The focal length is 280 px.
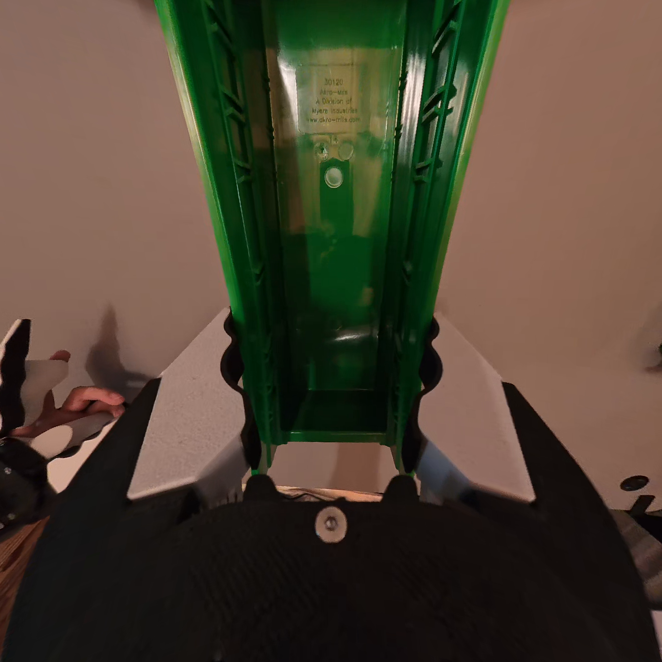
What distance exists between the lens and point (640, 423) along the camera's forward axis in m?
0.34

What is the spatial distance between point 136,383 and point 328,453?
266 millimetres

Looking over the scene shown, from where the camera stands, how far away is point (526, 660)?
0.120ft

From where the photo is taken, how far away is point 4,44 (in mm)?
200

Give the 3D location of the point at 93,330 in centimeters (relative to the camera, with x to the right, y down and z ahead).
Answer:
(-26.7, -0.1, 31.2)

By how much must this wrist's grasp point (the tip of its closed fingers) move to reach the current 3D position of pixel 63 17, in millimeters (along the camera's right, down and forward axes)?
(-186, -203, 40)

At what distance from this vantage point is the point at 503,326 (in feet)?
0.95

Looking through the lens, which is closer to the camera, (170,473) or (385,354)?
(170,473)

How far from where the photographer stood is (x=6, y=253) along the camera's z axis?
273 millimetres

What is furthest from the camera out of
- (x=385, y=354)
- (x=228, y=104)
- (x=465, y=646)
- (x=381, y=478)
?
(x=381, y=478)

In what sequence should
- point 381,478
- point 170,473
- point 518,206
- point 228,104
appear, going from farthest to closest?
point 381,478 > point 518,206 > point 228,104 > point 170,473

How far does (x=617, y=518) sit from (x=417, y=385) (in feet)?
7.89

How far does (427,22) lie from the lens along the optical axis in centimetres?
11.6

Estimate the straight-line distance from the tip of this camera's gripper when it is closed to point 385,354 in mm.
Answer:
59

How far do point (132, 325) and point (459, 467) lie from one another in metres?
0.35

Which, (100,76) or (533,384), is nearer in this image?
(100,76)

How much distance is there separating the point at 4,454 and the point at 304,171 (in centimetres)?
32.3

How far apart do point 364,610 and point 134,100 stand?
12.54 inches

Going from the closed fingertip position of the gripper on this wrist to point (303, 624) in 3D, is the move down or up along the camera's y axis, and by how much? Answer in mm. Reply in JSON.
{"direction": "down", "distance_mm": 56}

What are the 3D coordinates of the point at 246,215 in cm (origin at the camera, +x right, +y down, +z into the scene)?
(-3.8, -5.2, 12.4)

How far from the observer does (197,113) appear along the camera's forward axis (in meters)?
0.09

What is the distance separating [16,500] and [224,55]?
1.138ft

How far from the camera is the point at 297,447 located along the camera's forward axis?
1.281 ft

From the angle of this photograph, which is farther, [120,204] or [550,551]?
[120,204]

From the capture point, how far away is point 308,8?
0.442 feet

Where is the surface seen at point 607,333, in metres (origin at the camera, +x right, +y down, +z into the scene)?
(0.288, 0.003, 0.290)

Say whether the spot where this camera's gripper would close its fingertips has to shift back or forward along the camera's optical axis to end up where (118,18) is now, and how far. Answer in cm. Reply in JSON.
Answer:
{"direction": "forward", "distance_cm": 3.9}
